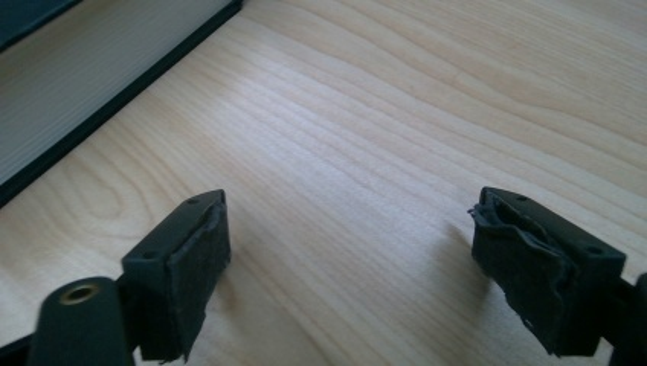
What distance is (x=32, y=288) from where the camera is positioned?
0.323 ft

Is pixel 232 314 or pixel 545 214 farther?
pixel 232 314

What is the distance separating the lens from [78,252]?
0.339 feet

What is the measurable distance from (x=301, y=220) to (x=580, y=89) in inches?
4.91

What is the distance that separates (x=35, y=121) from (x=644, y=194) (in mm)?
206

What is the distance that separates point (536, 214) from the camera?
71 millimetres

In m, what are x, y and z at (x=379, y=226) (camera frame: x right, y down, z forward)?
(0.018, 0.014, 0.108)

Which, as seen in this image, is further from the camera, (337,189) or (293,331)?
(337,189)

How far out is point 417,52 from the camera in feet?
0.469

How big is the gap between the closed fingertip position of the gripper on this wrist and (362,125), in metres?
0.032

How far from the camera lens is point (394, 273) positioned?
101 millimetres

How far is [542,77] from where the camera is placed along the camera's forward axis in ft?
0.447

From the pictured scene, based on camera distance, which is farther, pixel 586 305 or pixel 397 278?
pixel 397 278

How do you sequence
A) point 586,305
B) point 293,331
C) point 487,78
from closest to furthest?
point 586,305
point 293,331
point 487,78

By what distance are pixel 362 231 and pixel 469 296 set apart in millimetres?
37

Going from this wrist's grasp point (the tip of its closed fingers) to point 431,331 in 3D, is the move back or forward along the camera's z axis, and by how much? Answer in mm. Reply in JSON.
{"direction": "back", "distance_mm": 19}

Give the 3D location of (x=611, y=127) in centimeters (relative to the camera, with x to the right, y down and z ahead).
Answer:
(10.9, -2.1, 12.5)

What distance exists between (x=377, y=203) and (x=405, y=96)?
0.158ft

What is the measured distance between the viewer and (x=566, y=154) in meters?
0.120

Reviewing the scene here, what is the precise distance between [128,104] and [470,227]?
0.135 meters

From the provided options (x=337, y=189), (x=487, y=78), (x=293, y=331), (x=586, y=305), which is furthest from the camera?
(x=487, y=78)

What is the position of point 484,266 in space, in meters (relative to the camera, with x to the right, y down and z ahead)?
(0.042, 0.022, 0.085)

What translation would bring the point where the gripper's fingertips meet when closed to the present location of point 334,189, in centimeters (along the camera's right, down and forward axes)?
(-0.5, -0.4, 0.1)

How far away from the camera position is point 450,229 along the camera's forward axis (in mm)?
107

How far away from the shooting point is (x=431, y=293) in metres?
0.098

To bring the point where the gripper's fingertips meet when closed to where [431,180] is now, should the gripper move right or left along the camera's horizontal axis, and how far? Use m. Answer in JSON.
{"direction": "right", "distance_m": 0.029}

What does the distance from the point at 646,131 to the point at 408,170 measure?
93 mm
